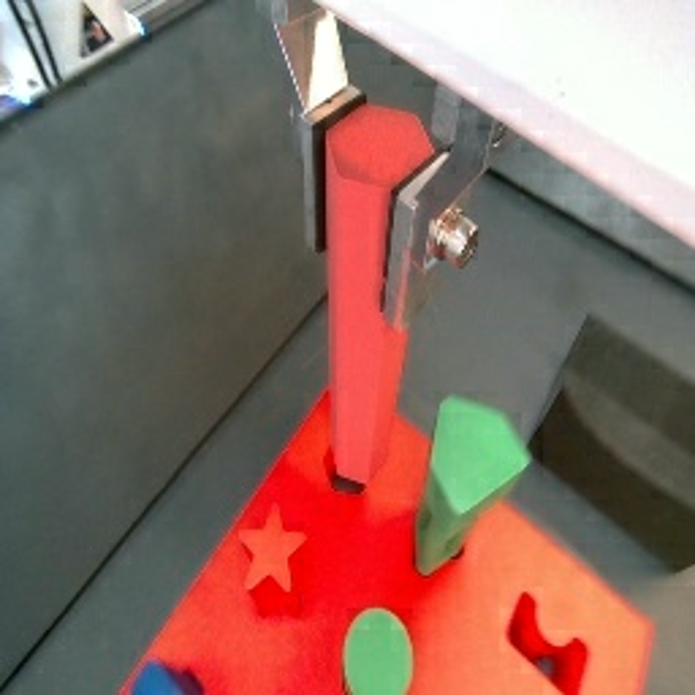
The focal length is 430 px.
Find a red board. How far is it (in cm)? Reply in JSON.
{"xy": [359, 549], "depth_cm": 26.6}
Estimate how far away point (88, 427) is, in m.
0.298
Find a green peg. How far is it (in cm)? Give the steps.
Pixel: (378, 652)
Edge pixels: (343, 651), (411, 651)
Size in the image = 411 - 343 = 68 px
Physical size: about 3.1 cm
Distance from the camera = focal length * physical size / size in the image = 430 * 3.1 / 68 = 19.6 cm
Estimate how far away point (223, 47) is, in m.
0.354
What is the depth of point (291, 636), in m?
0.245
